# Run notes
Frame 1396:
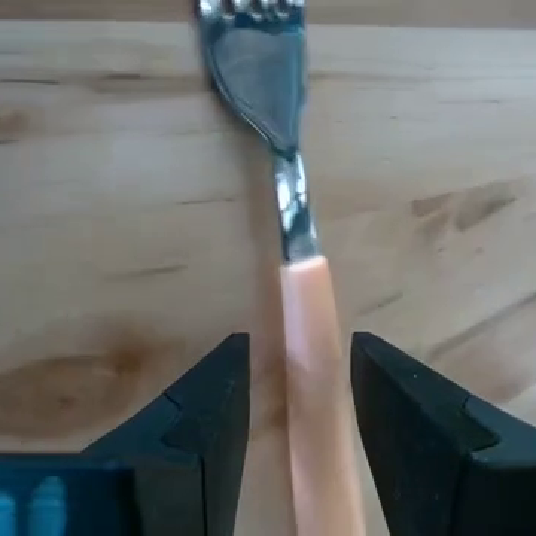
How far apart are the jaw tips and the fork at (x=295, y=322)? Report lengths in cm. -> approximately 0.9 cm
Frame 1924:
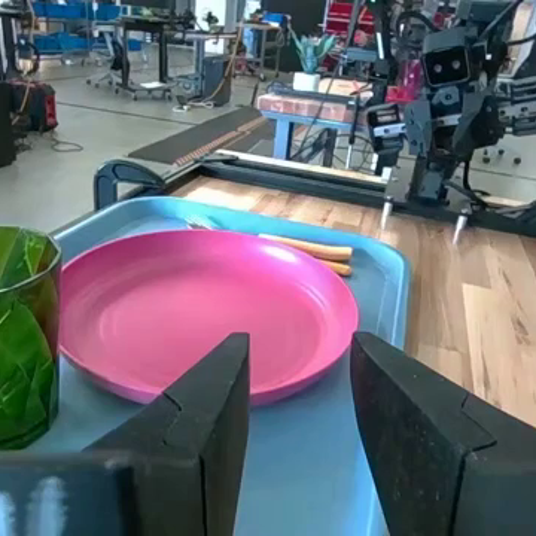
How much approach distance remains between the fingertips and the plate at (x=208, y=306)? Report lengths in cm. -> approximately 30.0 cm
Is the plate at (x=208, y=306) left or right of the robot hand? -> left
